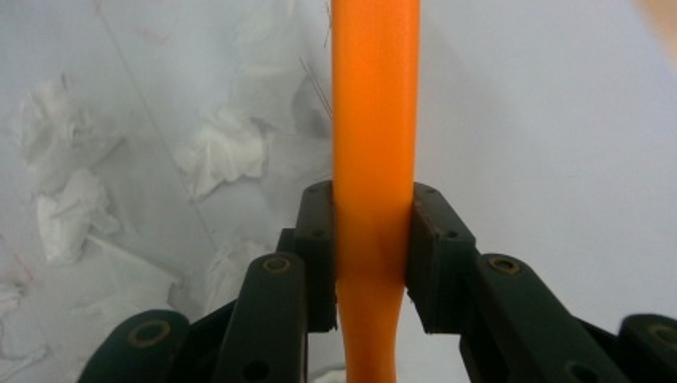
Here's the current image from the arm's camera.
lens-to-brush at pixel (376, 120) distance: 8.6 centimetres
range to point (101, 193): 18.1 centimetres
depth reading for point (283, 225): 18.7 centimetres
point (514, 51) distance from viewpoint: 21.3 centimetres
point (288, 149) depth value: 19.1 centimetres
